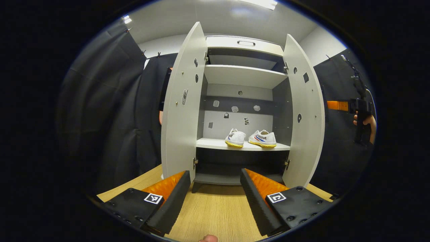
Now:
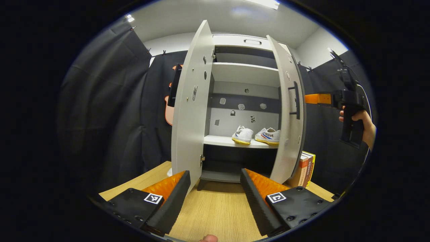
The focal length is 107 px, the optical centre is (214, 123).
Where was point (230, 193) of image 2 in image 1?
[224, 195]
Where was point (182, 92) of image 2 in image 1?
[171, 96]
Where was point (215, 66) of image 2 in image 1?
[208, 69]
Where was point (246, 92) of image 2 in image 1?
[240, 95]
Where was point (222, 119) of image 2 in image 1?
[216, 122]
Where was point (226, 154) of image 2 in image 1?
[219, 157]
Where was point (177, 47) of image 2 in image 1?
[173, 49]
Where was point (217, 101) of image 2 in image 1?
[211, 104]
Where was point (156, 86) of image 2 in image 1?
[150, 89]
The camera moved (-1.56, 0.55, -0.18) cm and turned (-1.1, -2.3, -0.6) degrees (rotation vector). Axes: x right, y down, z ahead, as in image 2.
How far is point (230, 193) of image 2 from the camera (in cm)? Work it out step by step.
Match in image 1: (224, 195)
Lens distortion: too large to triangulate
Depth by eye ≈ 47.0 cm
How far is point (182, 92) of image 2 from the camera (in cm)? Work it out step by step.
Match in image 1: (171, 96)
Lens distortion: too large to triangulate
Depth by eye ≈ 22.4 cm
